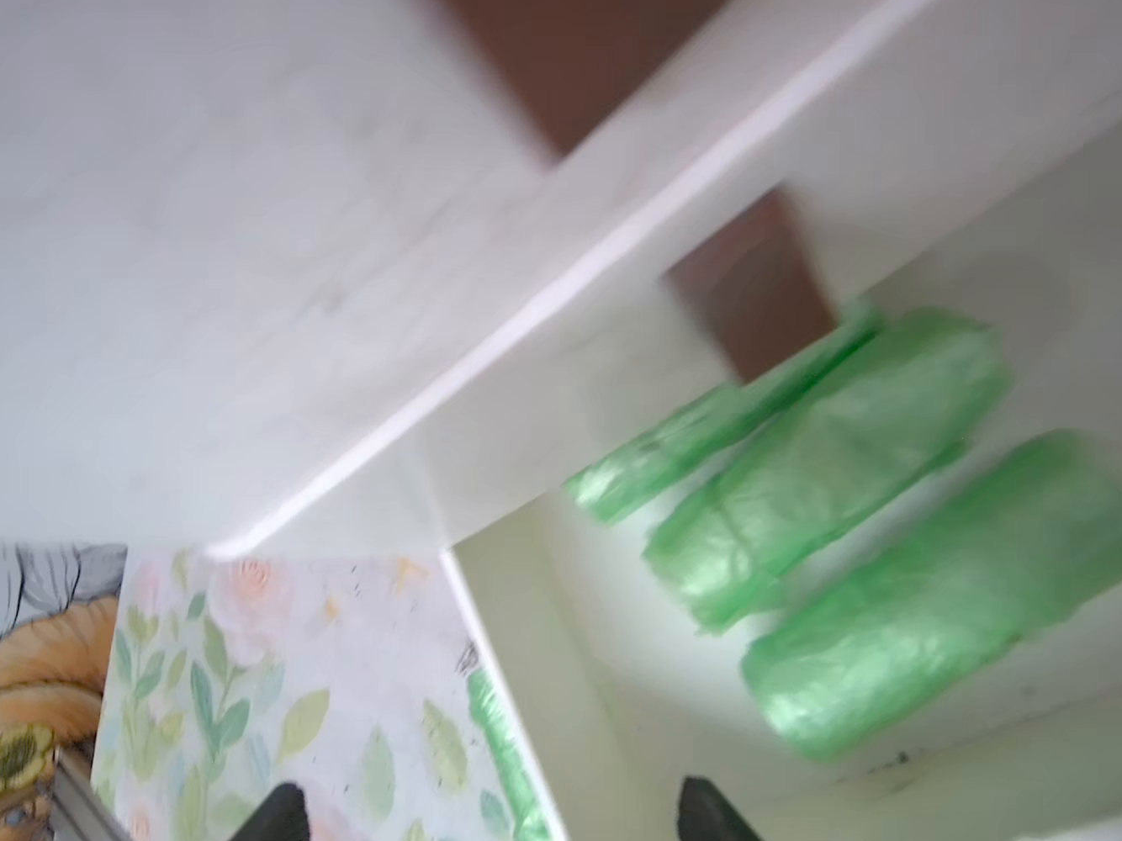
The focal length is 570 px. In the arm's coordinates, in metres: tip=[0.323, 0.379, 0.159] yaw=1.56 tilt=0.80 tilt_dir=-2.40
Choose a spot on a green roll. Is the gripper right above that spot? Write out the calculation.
Green roll: at (1051, 528)
Spot straight below the gripper: (713, 658)
Error right in the picture: about 0.089 m
Error up in the picture: about 0.045 m
Picture right, in the arm's axes = (cos(yaw), sin(yaw)) = (cos(1.56), sin(1.56)) = (0.011, 1.000)
Picture up, in the arm's axes = (-sin(yaw), cos(yaw)) = (-1.000, 0.011)
Move = error right * picture right + error up * picture up = 0.089 * (0.011, 1.000) + 0.045 * (-1.000, 0.011) = (-0.044, 0.089) m
New position = tip + move = (0.323, 0.379) + (-0.044, 0.089) = (0.279, 0.468) m
Length of the move = sqrt((-0.044)^2 + 0.089^2) = 0.099 m
Lined up (within 0.02 m)? 0.099 >= 0.02, so no
